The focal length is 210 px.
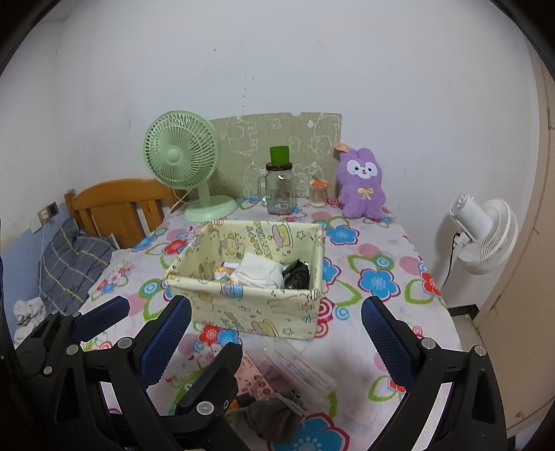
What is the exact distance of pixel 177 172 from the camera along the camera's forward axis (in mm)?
482

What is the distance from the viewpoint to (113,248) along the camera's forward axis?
0.824 m

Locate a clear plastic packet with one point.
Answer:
[302, 368]

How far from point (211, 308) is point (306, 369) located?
141 millimetres

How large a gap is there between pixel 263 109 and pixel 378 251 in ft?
1.719

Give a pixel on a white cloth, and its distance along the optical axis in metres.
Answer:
[258, 272], 0.308 metres

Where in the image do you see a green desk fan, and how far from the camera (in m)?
(184, 163), 0.467 m

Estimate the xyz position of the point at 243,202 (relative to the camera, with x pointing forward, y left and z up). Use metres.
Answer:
(0.699, 0.107, 0.116)

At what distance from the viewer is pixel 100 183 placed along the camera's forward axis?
2.530 ft

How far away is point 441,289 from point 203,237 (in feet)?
3.722

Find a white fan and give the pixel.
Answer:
(486, 236)

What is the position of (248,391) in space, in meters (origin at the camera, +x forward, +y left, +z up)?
(0.190, 0.030, -0.169)

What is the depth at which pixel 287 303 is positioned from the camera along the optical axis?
22.4 cm

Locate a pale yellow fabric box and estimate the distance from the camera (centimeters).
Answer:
(243, 305), 24.2 centimeters

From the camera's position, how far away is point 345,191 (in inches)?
22.06

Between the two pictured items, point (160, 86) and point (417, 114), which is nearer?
point (417, 114)

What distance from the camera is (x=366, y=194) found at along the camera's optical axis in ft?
1.742

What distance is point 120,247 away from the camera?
899mm

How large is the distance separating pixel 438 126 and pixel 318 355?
764 mm

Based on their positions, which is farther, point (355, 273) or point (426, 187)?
point (426, 187)

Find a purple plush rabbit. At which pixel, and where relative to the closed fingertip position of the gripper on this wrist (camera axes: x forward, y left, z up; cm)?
[363,186], offset (40.4, -23.5, 17.6)

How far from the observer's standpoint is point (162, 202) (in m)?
0.787

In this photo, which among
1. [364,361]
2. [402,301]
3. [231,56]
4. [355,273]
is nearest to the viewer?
[364,361]
